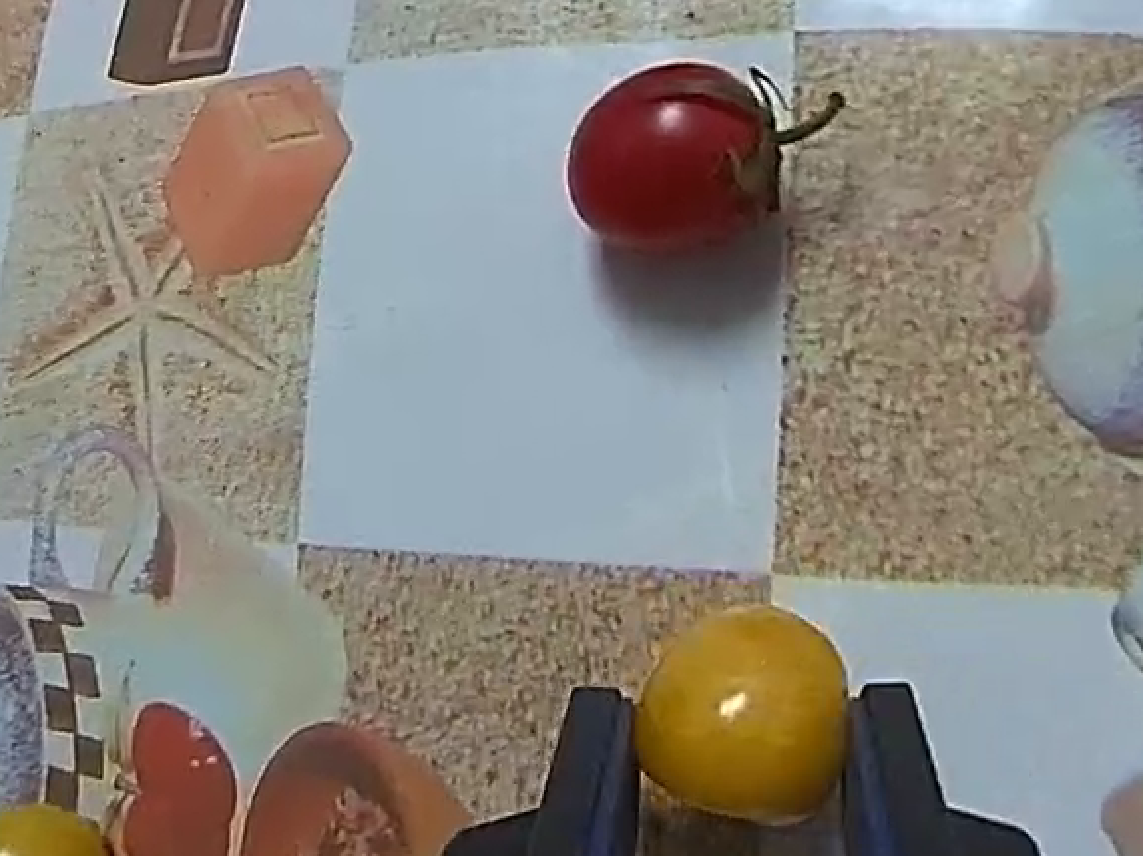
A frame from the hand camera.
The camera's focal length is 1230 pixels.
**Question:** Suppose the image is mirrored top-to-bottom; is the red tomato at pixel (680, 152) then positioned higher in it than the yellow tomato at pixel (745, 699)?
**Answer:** No.

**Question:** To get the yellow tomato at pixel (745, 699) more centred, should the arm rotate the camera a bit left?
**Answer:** No.

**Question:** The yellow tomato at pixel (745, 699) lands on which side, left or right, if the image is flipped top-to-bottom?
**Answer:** Right.

